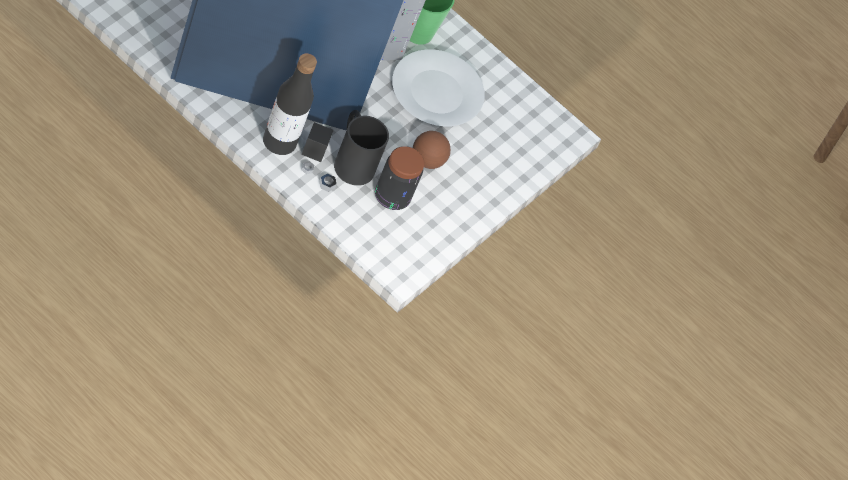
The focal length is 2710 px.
Operator: Work out how far the ball at <433, 148> is from the camera's viewpoint.
Robot: Approx. 4.68 m
Operator: Work out how far the mug at <361, 149> is from the camera's viewpoint.
Robot: Approx. 4.58 m
Operator: Work out how far the jar at <399, 178> is from the camera's viewpoint.
Robot: Approx. 4.58 m
Operator: Work out how far the block at <317, 142> is from the camera's viewpoint.
Robot: Approx. 4.64 m
